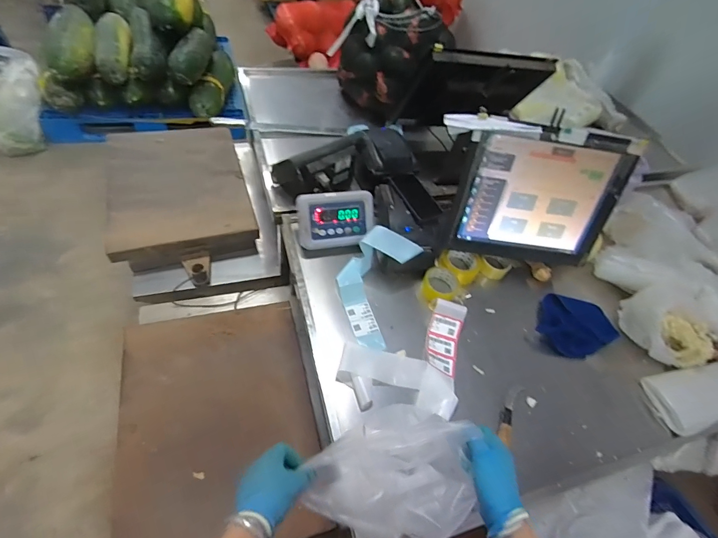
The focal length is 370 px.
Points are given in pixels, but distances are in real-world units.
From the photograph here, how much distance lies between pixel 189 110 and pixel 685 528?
8.833 ft

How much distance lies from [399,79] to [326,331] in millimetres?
889

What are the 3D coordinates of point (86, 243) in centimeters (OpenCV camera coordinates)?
(-125.5, -11.5, 171.5)

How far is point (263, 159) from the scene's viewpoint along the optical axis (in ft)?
3.904

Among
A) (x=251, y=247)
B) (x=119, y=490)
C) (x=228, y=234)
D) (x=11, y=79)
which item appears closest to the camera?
(x=119, y=490)

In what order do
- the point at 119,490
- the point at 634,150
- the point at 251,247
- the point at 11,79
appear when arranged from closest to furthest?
the point at 119,490 < the point at 634,150 < the point at 251,247 < the point at 11,79

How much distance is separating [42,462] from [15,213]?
1.271 m

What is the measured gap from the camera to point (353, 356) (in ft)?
2.733

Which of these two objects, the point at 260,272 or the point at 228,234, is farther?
the point at 260,272

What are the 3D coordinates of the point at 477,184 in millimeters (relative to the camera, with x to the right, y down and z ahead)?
(290, -207, 914)

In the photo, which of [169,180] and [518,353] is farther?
[169,180]

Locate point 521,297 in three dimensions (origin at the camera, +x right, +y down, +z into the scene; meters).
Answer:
(0.452, 0.080, 1.034)

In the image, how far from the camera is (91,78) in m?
1.966

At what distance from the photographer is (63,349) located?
1.418 m

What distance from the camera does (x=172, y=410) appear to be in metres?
0.908

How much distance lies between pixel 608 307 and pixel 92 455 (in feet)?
5.626

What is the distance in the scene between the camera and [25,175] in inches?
81.17

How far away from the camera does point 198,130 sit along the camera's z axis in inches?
58.76

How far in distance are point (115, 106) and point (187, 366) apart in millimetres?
1903

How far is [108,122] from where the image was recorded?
2.160 m

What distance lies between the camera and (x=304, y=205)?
93.4 centimetres

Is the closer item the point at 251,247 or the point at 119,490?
the point at 119,490

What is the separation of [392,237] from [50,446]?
1362 millimetres
